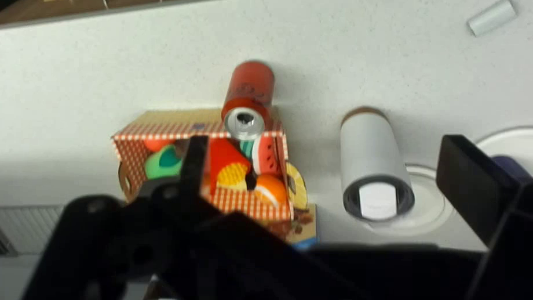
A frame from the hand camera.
To grasp the tumbler, the gripper must open about 81 mm.
